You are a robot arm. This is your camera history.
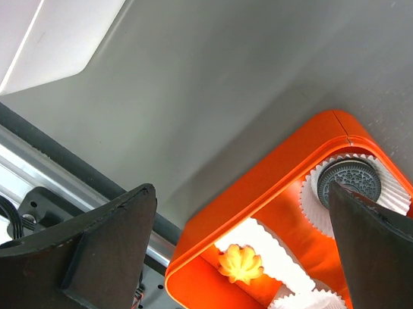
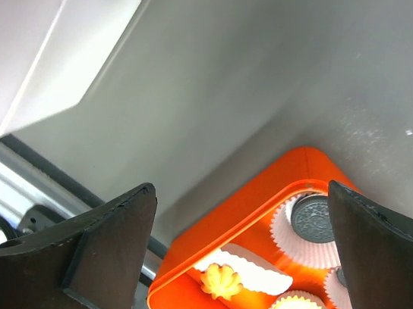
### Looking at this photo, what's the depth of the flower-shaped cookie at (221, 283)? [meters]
0.279m

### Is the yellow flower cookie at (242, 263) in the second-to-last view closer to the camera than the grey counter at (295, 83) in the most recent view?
no

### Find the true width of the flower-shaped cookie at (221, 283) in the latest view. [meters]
0.036m

